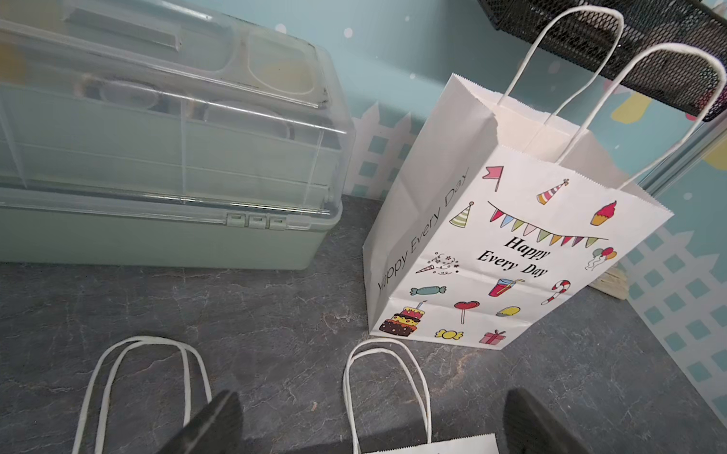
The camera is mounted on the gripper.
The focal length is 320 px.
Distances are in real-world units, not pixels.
how far apart the point at (694, 221) and the point at (213, 30)
93.4 centimetres.
Check whether the distance from the camera to the point at (196, 158) is below 20 centimetres.
No.
Compute the norm of the vector from the point at (79, 237) to the point at (338, 436).
30.5 centimetres.
